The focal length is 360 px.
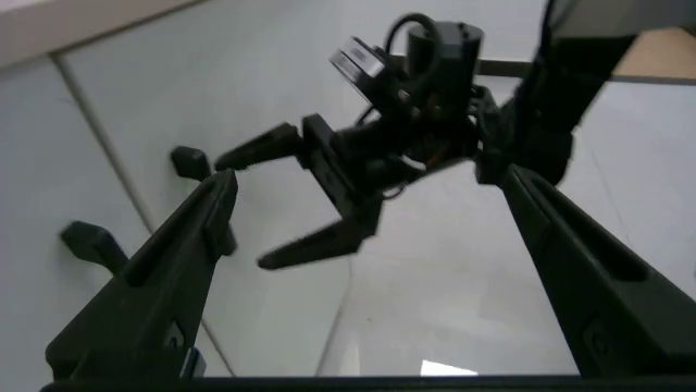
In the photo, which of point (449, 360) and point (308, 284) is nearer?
point (308, 284)

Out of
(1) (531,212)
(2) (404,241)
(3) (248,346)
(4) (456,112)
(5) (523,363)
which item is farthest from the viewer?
(2) (404,241)

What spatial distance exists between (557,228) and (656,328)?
34 mm

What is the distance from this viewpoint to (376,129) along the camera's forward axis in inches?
10.91

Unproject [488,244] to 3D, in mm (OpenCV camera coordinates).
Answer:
(412, 123, 1033)

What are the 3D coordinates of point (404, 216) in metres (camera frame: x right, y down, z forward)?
(0.179, 0.044, 1.115)

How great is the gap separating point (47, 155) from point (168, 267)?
0.163m

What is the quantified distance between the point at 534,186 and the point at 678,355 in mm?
61

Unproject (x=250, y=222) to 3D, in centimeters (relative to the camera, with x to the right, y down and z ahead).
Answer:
(-10.6, 2.3, 39.7)

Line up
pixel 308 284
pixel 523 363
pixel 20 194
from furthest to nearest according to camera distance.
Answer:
pixel 523 363 → pixel 308 284 → pixel 20 194

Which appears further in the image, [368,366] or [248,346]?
[368,366]

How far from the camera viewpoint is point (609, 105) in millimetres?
1541

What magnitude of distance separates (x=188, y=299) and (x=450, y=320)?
0.865 metres

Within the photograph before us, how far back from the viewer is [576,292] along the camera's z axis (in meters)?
0.089

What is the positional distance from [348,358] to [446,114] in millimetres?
686

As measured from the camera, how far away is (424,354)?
0.809 meters

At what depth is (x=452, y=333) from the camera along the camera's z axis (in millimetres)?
836

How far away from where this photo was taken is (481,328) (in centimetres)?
84.1

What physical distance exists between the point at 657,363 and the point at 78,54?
0.864 feet

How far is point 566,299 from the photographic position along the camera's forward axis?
0.093m

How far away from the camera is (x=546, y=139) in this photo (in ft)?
0.940

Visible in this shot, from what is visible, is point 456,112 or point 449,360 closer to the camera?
point 456,112

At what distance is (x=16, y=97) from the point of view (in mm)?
171
